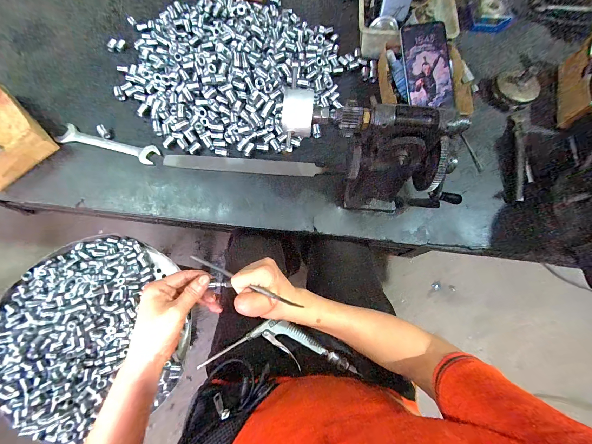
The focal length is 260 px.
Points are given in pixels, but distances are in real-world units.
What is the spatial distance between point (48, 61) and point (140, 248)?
0.39 metres

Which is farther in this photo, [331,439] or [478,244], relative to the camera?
[478,244]

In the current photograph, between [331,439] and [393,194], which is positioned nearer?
[331,439]

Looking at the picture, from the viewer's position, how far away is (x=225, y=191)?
1.360 ft

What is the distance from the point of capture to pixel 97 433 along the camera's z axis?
0.26 meters

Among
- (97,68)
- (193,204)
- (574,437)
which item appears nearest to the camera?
(574,437)

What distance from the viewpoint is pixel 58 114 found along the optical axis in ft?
1.46

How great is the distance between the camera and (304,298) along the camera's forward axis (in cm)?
36.0

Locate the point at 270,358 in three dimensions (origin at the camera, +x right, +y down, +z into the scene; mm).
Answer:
(-43, 236, 441)

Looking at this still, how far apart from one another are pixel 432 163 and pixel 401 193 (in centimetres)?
11.0

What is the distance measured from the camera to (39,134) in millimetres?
393

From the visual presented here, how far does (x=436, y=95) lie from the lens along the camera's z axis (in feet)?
1.40

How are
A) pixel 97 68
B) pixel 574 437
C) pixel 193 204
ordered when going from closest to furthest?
pixel 574 437 → pixel 193 204 → pixel 97 68

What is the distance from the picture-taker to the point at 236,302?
328 mm

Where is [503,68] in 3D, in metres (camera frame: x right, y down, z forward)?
(0.380, -0.280, 0.467)

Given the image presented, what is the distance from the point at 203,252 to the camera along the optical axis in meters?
0.99

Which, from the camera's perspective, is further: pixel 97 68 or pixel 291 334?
pixel 97 68

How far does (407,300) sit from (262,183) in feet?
3.08

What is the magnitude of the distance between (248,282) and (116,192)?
0.27 m

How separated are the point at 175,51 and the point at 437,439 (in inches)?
25.19

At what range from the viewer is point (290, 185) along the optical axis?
41.6 centimetres

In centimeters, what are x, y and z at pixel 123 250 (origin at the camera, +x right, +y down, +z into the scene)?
(-38.7, 6.4, 57.2)

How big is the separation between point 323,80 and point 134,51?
1.189ft
